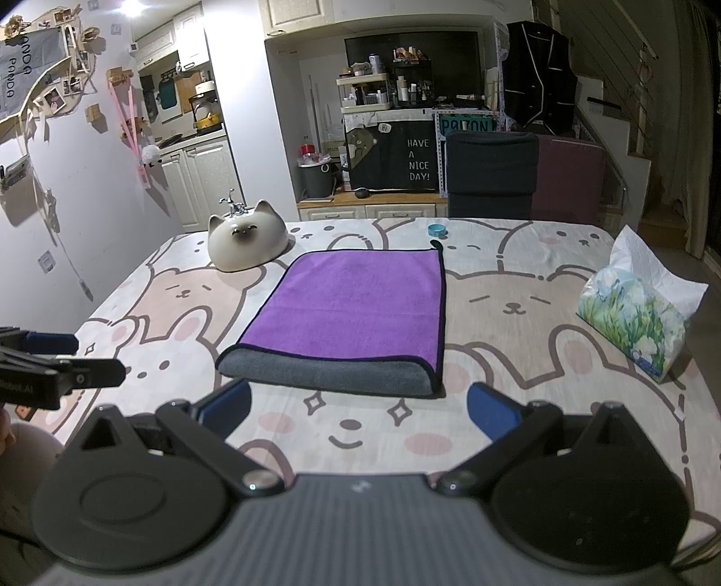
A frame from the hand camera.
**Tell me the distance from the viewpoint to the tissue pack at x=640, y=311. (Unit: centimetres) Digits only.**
32.2

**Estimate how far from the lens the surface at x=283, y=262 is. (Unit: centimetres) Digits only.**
66.7

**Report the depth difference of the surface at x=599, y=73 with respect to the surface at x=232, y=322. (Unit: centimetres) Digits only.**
76.3

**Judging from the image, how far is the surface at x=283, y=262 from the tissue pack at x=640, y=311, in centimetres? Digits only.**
63.2

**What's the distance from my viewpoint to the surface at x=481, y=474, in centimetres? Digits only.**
5.8

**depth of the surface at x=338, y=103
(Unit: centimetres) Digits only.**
224.5

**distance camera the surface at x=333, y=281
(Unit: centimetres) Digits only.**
57.7

